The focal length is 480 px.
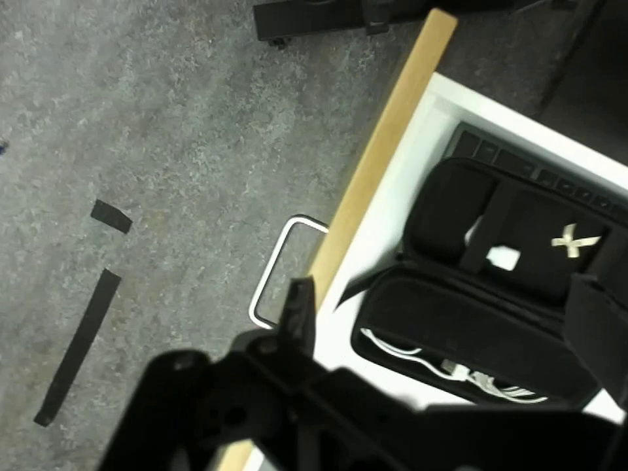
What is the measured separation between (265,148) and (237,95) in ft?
0.444

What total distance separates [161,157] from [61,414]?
2.486ft

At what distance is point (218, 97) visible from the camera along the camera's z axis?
1.145 meters

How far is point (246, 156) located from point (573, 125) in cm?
72.7

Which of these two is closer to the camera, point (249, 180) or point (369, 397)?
point (369, 397)

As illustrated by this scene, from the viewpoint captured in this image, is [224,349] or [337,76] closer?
[337,76]

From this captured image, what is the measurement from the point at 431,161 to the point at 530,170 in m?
0.082

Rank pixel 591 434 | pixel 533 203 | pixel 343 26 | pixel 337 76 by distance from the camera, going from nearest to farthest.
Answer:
pixel 591 434 < pixel 533 203 < pixel 343 26 < pixel 337 76

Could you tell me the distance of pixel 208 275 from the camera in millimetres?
1233

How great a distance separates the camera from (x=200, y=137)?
3.830 ft

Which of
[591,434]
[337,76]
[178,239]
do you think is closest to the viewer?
[591,434]

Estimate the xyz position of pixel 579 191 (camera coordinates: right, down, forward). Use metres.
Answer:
(0.220, -0.037, 0.385)

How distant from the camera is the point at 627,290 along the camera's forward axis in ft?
1.311

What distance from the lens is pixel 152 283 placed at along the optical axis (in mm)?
1251

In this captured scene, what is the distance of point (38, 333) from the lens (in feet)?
4.284

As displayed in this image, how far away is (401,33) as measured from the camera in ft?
3.534

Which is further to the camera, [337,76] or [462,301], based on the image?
[337,76]

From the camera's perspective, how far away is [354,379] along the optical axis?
9.5cm

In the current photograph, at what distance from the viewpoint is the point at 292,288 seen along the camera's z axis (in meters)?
0.152

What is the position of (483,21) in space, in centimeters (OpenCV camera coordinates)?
(38.0, -48.1, 105.5)

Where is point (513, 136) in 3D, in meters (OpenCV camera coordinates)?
(0.151, -0.075, 0.353)

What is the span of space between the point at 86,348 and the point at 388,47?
1.076 m

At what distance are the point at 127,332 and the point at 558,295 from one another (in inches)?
44.65
